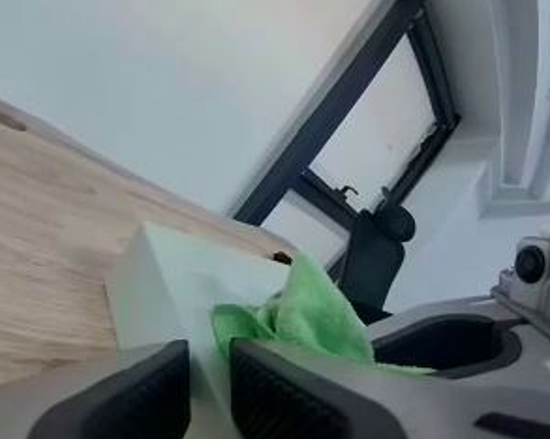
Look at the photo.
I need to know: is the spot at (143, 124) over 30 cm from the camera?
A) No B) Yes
B)
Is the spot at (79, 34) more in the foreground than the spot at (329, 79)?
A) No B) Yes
B)
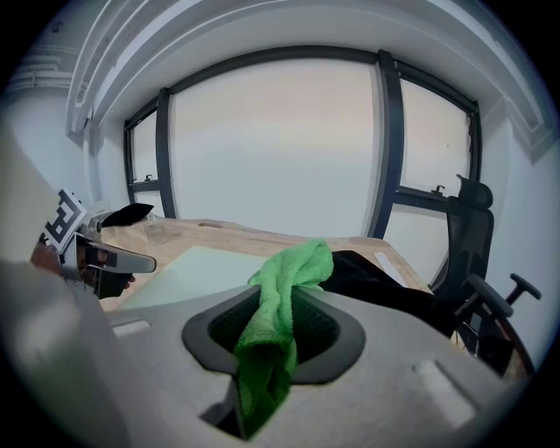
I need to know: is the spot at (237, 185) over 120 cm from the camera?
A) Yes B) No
B)
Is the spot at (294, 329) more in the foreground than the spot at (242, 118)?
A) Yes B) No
A)
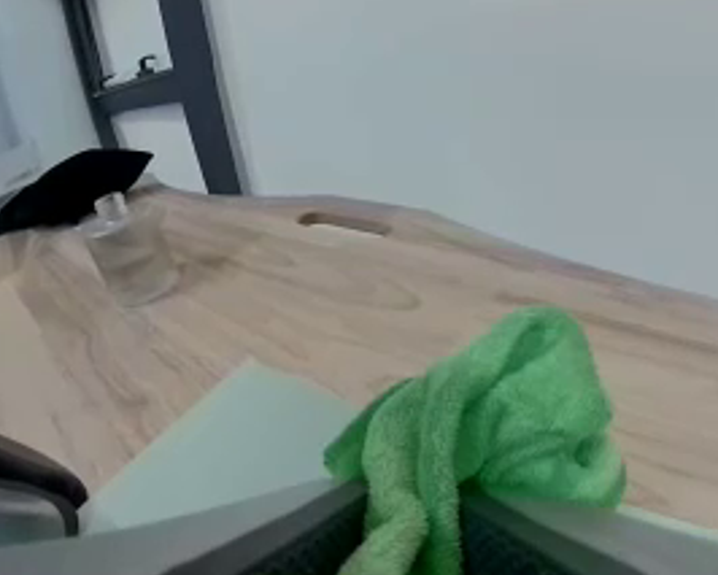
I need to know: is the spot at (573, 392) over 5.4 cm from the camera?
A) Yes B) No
A)
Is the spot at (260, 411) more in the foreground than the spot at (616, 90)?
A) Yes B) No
A)
